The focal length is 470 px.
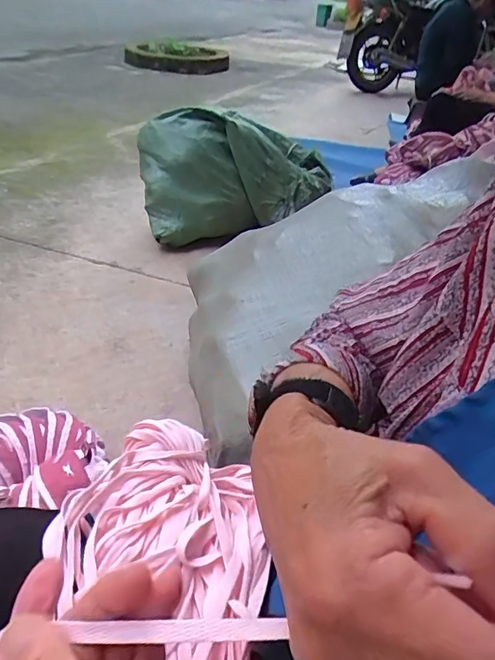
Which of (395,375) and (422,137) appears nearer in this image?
(395,375)

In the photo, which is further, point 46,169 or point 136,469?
point 46,169

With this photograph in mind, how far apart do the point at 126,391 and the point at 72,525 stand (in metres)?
0.786

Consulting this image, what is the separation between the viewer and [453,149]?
1.815 metres

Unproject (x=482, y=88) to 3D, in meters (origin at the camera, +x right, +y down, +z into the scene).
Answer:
(0.963, -0.992, 1.935)

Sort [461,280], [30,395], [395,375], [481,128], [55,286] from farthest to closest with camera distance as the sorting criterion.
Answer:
[481,128]
[55,286]
[30,395]
[395,375]
[461,280]

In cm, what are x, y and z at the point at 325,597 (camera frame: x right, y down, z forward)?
(2.1, 7.3, 12.9)

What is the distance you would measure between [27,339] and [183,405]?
0.476m

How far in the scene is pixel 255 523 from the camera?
14.34 inches

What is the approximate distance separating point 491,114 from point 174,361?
1.609 metres

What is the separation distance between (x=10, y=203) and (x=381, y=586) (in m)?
2.237

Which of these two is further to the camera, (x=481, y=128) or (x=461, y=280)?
(x=481, y=128)

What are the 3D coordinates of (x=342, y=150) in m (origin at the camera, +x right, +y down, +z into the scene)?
(0.538, -1.014, 2.661)

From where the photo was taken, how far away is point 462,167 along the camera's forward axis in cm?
101.2

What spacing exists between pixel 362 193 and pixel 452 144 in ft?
3.406

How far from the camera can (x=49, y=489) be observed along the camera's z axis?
0.612 metres

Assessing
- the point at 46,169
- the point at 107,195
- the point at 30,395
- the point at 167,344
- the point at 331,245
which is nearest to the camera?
the point at 331,245

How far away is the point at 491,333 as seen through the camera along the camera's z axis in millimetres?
230

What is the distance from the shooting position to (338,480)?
0.520 ft

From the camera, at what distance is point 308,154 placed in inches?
74.20

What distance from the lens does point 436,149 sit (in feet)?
6.014

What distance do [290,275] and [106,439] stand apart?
526mm

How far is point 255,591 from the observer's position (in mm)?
310
